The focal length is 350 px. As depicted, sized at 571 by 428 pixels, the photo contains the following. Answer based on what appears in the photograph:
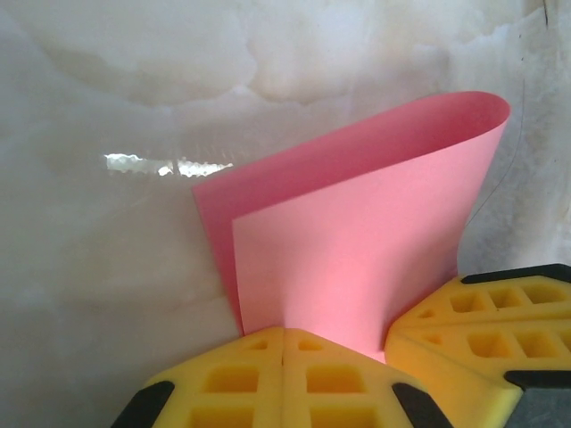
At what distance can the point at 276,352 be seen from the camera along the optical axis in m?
0.075

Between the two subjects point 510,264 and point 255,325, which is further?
point 510,264

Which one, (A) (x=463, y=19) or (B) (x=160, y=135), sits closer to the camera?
(B) (x=160, y=135)

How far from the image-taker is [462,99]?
0.369 feet

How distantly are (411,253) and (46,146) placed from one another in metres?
0.097

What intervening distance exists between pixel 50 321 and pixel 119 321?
0.012 meters

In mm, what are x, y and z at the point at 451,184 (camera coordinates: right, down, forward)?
(52, -10, 105)

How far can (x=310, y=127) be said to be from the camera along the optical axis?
0.084 m

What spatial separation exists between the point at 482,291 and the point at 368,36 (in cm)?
8.1

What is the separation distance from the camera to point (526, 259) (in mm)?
197

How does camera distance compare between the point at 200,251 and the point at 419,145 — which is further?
the point at 419,145

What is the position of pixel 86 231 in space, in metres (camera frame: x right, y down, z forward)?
(-0.034, 0.002, 0.061)

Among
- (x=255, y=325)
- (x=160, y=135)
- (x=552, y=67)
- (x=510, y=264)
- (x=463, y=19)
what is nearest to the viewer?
(x=160, y=135)

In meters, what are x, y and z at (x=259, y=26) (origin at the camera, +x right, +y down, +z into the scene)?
(-0.004, -0.039, 0.070)

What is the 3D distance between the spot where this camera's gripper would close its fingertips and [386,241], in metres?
0.041

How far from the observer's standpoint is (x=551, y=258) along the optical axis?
22.4 cm

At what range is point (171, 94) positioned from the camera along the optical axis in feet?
0.209

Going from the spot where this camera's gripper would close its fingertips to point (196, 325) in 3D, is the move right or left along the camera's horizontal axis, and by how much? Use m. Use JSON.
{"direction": "left", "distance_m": 0.019}

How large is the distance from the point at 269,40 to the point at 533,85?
0.138 metres

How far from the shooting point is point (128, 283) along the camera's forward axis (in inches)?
2.64

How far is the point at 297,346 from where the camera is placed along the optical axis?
0.080 m

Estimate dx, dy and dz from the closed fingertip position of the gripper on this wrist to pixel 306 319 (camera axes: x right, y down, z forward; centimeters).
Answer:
(0.6, -0.7, 0.1)

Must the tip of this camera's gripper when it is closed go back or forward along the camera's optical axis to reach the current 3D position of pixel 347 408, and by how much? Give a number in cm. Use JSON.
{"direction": "back", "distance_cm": 3.6}

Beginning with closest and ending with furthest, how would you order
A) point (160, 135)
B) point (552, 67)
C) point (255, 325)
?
point (160, 135) < point (255, 325) < point (552, 67)

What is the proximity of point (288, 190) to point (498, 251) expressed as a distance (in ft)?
0.463

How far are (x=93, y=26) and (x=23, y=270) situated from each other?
0.133 feet

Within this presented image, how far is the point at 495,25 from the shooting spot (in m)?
0.122
